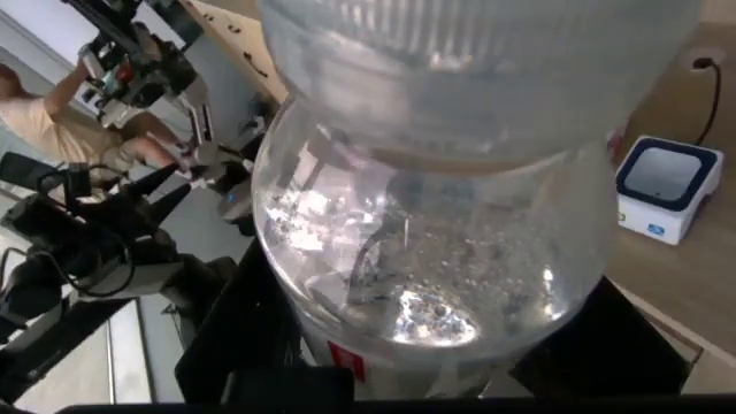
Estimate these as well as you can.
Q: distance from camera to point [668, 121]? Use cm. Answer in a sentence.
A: Point [668, 121] is at a depth of 57.0 centimeters.
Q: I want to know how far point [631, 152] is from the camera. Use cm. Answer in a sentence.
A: Along the camera's viewing axis, point [631, 152] is 52.2 centimeters out.
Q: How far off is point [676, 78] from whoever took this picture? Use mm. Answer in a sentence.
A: In this image, the depth of point [676, 78] is roughly 555 millimeters.
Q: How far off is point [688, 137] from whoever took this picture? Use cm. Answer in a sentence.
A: Point [688, 137] has a depth from the camera of 54.7 centimeters.
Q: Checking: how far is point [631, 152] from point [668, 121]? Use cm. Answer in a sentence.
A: Point [668, 121] lies at a distance from point [631, 152] of about 11.9 centimeters.
